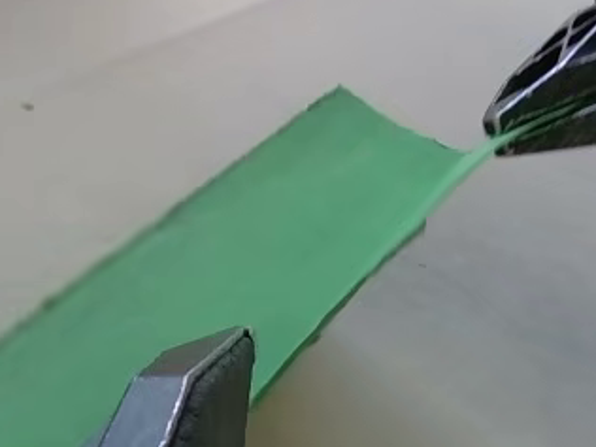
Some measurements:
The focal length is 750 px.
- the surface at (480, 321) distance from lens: 9.9 inches
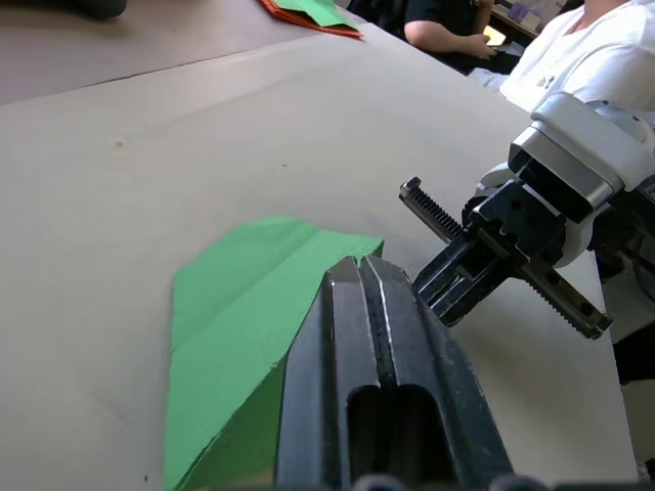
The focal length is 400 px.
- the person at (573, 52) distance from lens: 33.7 inches
